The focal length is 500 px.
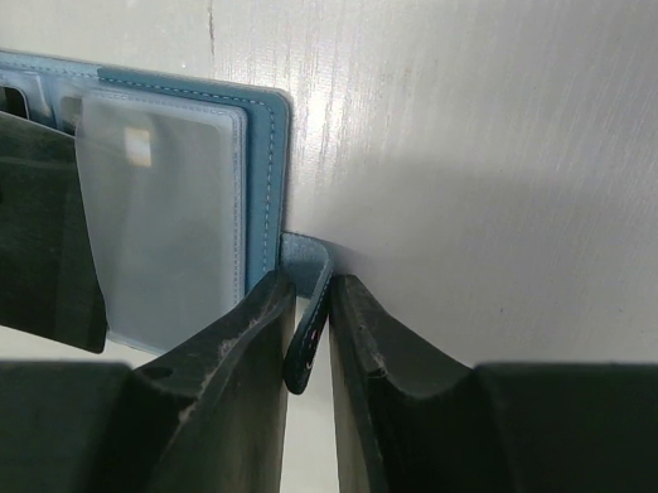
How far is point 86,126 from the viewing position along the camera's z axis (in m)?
0.140

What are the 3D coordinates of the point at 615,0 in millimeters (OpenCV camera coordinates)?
(60, -51, 100)

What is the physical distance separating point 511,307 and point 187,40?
0.115 metres

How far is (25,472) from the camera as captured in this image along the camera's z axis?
2.9cm

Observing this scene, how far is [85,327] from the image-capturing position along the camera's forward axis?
0.177 meters

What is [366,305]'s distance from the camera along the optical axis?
11.2cm

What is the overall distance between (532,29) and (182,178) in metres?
0.098

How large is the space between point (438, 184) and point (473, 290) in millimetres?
33

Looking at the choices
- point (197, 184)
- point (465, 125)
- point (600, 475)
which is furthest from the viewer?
point (197, 184)

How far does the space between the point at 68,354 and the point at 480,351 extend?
0.542 ft

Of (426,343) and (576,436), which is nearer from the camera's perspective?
(576,436)

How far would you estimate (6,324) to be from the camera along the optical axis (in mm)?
179

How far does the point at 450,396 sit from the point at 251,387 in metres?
0.044

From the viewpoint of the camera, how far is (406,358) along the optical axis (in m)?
0.083

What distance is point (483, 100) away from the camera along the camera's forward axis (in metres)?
0.116

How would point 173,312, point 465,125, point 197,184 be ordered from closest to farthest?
1. point 465,125
2. point 197,184
3. point 173,312

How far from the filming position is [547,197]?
123mm

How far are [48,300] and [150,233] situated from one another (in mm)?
52

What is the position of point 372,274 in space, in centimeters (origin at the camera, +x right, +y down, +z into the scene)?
(1.3, 0.8, 14.7)

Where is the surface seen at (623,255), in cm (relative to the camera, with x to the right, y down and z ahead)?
(7.4, 0.2, 12.5)

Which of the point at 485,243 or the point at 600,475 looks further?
the point at 485,243

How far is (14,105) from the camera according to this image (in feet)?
0.475
